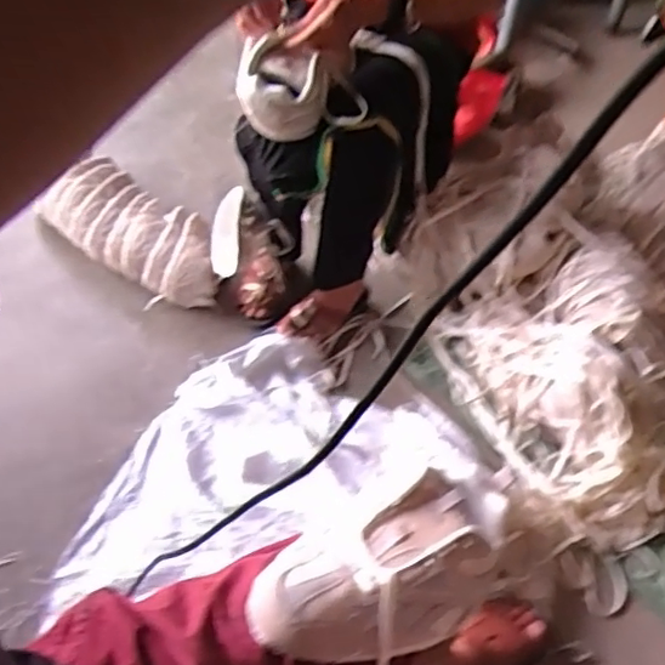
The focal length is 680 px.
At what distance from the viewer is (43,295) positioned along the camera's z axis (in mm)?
1256

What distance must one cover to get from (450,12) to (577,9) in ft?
4.187

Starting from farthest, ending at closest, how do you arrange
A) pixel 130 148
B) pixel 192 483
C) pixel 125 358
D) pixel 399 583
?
pixel 130 148 > pixel 125 358 > pixel 192 483 > pixel 399 583

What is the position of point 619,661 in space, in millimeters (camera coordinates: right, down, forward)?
(425, 488, 1014)

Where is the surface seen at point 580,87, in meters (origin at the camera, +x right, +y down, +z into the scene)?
(0.681, -0.671, 1.876)

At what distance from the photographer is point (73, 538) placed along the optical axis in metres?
1.013

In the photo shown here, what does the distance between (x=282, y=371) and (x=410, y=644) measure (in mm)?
700

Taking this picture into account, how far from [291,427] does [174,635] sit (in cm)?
61.3

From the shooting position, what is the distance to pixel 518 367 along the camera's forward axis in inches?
45.92

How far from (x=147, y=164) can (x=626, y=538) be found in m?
1.148

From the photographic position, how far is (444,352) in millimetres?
1284

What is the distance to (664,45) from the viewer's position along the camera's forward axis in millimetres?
1756

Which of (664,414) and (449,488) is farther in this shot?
(664,414)

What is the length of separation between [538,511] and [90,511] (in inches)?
27.54

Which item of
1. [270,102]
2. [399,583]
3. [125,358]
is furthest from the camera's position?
[125,358]

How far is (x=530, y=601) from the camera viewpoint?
3.298ft

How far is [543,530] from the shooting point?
3.547 ft

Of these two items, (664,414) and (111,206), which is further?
(111,206)

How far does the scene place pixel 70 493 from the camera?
1051 mm

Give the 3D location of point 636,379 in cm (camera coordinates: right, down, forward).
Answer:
(48.6, 7.5, 109.4)

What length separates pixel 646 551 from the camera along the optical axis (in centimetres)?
110.4

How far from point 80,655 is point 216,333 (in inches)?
30.73

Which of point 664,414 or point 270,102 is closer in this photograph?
point 270,102
